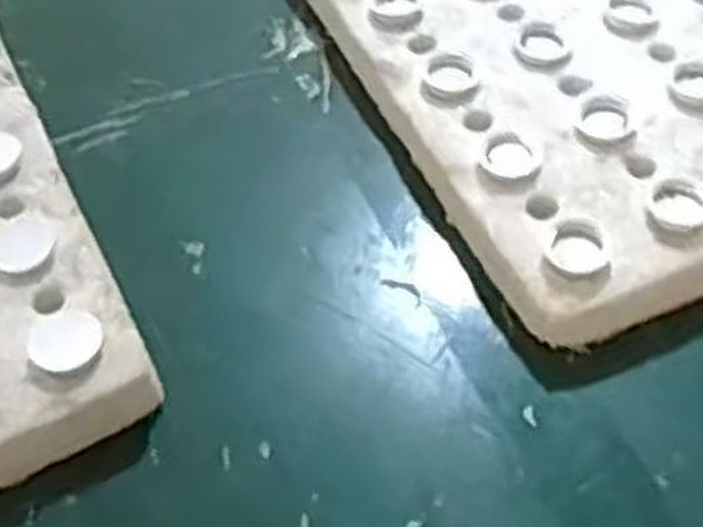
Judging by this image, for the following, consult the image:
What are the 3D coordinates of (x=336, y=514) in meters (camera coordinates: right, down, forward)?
(-0.007, 0.118, 0.497)

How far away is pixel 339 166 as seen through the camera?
0.625 meters

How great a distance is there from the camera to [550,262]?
1.754ft

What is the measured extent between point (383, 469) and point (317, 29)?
0.323 m

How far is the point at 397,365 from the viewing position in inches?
21.29

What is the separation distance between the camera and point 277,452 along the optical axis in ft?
1.699

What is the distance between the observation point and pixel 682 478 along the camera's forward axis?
0.499 meters

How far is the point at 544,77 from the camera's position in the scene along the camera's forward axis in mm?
610

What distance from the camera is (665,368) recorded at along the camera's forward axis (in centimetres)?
53.3

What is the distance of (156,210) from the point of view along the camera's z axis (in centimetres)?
61.1

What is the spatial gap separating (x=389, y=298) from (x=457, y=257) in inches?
1.77

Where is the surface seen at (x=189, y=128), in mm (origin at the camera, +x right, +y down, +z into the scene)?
(-101, -85, 655)

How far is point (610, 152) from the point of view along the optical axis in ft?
1.886

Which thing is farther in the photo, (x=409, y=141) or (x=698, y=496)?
(x=409, y=141)

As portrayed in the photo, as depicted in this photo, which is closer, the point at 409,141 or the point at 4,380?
the point at 4,380

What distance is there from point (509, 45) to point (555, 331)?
195 millimetres

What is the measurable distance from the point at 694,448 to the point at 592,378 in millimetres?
59

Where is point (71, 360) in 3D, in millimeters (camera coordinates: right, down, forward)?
(-134, 46, 507)

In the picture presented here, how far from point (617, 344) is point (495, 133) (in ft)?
0.445

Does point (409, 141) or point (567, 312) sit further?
point (409, 141)

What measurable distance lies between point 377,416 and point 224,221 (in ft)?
0.512
